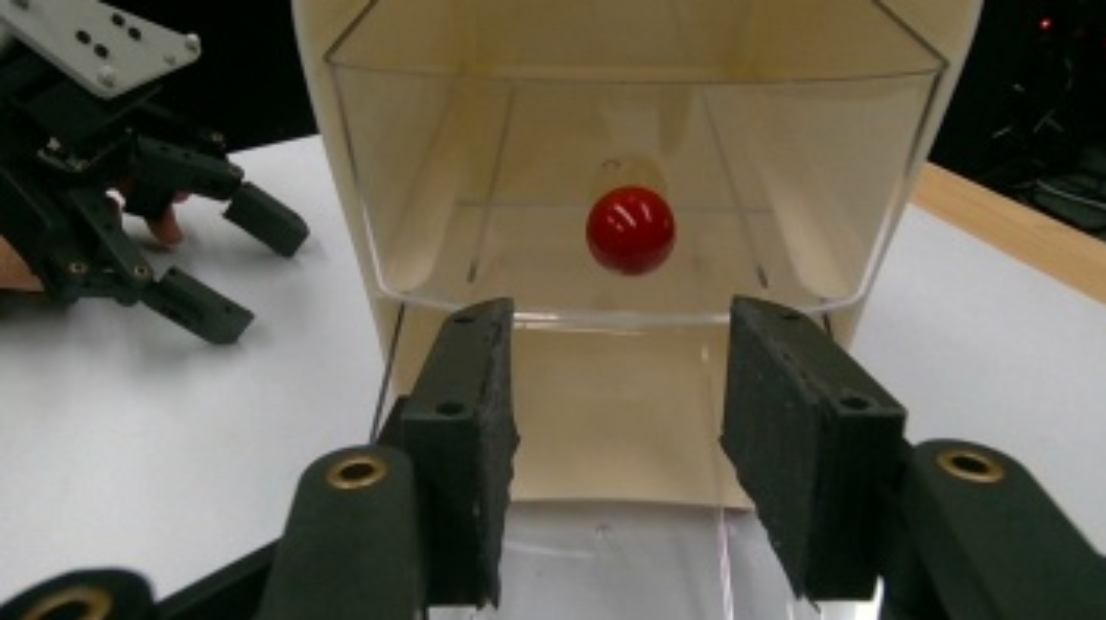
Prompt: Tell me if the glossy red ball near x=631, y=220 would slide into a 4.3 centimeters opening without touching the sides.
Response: yes

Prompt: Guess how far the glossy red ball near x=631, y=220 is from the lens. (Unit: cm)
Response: Its depth is about 13.1 centimeters.

